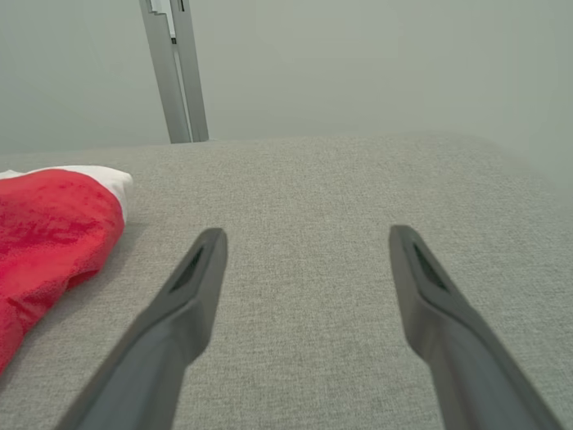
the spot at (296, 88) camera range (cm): 73.8
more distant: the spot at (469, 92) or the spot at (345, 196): spot at (469, 92)
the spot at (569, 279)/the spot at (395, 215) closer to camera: spot at (569, 279)
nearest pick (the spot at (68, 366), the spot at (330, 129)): spot at (68, 366)
